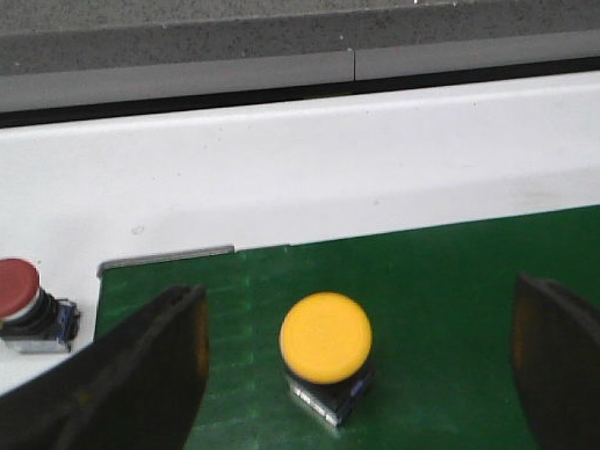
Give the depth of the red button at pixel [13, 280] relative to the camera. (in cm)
32.4cm
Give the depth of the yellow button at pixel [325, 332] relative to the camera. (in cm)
23.6cm
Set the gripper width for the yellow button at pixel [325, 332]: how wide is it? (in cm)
3.7cm
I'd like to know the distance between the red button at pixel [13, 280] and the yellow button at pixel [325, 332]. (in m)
0.200m
